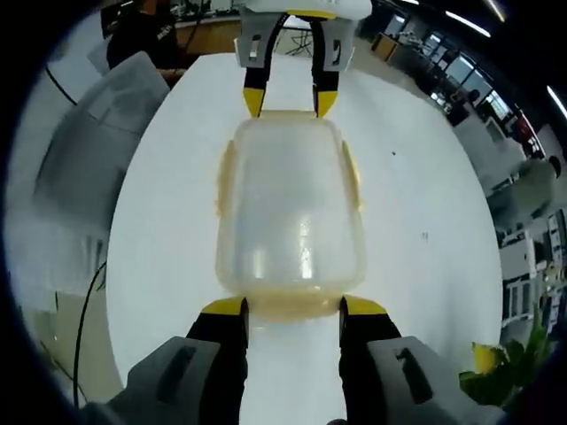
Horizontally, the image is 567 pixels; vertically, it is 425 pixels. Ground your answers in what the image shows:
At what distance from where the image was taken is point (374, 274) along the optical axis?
277 millimetres

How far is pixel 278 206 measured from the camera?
193mm

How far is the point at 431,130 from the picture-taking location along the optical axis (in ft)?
1.760

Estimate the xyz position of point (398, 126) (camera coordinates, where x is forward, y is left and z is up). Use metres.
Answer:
(0.462, -0.330, 0.277)

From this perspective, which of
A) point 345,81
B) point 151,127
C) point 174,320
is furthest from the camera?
point 345,81

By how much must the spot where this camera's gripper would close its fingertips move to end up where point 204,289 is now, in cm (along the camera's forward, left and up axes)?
(9.7, 13.1, -4.5)

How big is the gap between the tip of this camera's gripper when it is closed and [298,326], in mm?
142

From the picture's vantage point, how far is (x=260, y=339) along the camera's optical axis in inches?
8.40

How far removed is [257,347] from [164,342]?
0.464 ft

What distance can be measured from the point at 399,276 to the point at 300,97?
1.516 ft

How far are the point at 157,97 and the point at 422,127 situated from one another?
872 millimetres

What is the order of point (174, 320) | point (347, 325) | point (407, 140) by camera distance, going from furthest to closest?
point (407, 140)
point (174, 320)
point (347, 325)

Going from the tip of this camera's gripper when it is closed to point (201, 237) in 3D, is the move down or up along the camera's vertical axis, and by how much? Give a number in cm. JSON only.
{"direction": "up", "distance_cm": 2.4}

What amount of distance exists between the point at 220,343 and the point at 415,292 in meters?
0.356

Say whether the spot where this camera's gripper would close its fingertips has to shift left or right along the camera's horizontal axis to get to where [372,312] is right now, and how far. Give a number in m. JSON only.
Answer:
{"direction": "right", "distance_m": 0.032}

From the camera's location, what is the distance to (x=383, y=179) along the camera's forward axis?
0.356 m

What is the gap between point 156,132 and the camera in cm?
29.9

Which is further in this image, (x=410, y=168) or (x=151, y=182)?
(x=410, y=168)

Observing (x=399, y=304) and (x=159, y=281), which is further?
(x=399, y=304)

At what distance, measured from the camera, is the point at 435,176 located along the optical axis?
16.36 inches

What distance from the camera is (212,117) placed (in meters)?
0.336

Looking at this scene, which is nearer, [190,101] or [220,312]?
[220,312]

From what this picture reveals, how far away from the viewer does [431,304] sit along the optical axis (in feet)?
0.898

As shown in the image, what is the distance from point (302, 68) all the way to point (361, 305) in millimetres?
682

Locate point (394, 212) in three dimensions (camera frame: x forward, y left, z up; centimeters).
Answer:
(33.1, -20.4, 0.6)

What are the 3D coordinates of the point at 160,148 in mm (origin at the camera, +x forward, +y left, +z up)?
(288, 258, 134)

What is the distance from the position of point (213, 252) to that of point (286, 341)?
0.531 ft
